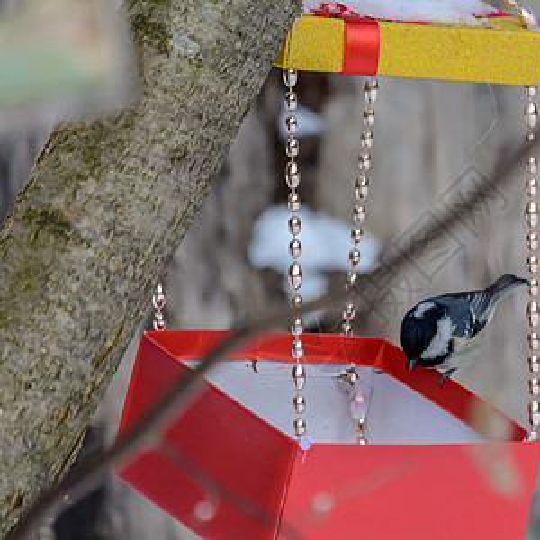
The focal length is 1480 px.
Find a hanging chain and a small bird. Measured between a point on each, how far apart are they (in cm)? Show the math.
Hanging chain: pixel (294, 247), depth ≈ 101.4 cm
Small bird: pixel (452, 326), depth ≈ 101.5 cm
Offset in the image plane ≈ 12.1 cm
Depth offset = 101.5 - 101.4 = 0.1 cm
Straight-line distance = √(offset in the image plane² + depth offset²) = √(12.1² + 0.1²) = 12.1 cm
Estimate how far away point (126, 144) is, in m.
0.855
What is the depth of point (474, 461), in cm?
96.3
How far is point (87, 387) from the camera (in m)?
0.869
